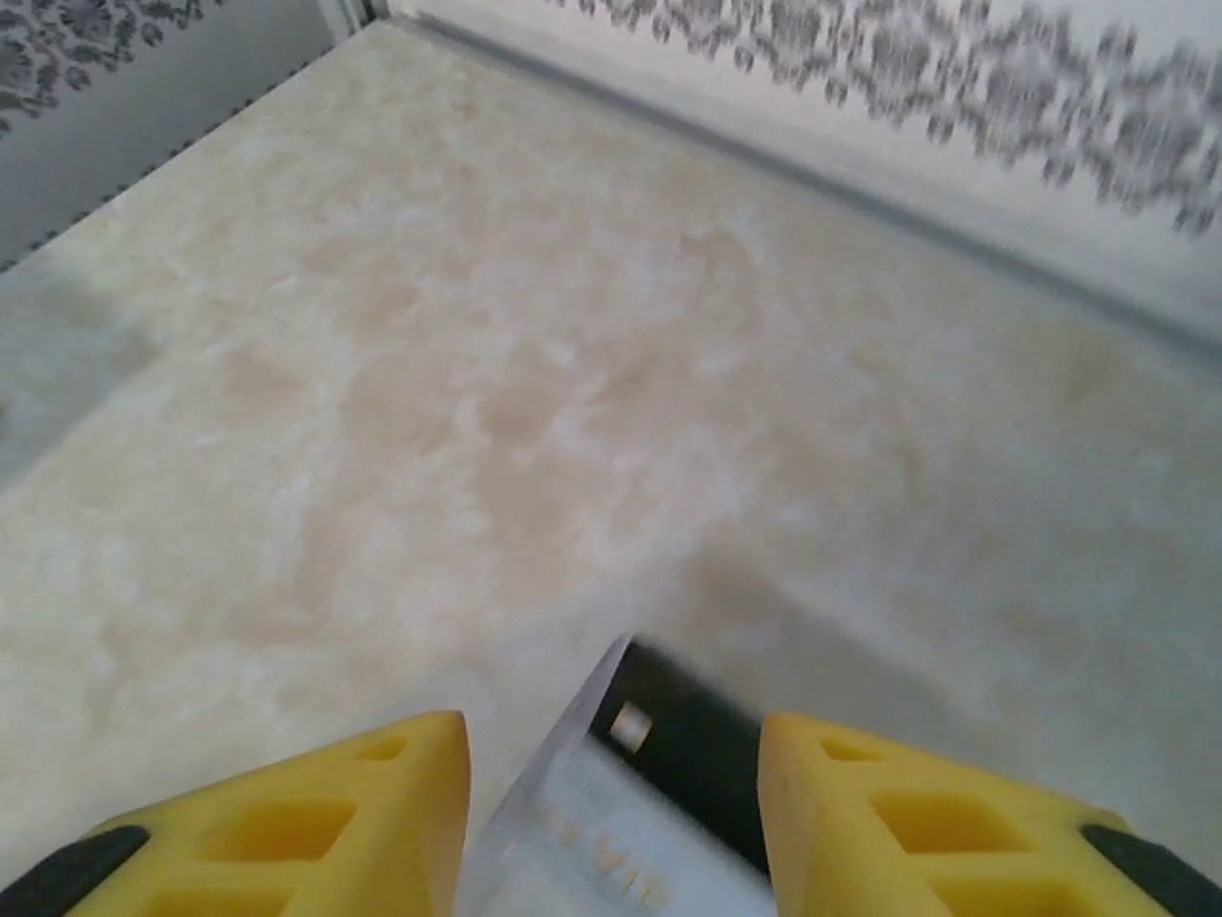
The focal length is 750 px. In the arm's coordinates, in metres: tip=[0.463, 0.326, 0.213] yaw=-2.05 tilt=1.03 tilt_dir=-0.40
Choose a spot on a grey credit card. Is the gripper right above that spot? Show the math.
Grey credit card: pixel (631, 816)
Where the gripper would land: (673, 863)
Gap right in the picture ≈ -0.012 m
Gap up in the picture ≈ 0.012 m
Picture right, in the arm's axes = (cos(yaw), sin(yaw)) = (cos(-2.05), sin(-2.05)) = (-0.461, -0.887)
Picture up, in the arm's axes = (-sin(yaw), cos(yaw)) = (0.887, -0.461)
Move = gap right × picture right + gap up × picture up = -0.012 × (-0.461, -0.887) + 0.012 × (0.887, -0.461) = (0.016, 0.005) m
Goal = tip + move = (0.463, 0.326) + (0.016, 0.005) = (0.479, 0.331) m
Distance to move = √(0.016² + 0.005²) = 0.017 m
Lined up (within 0.02 m)? 0.017 < 0.02, so yes
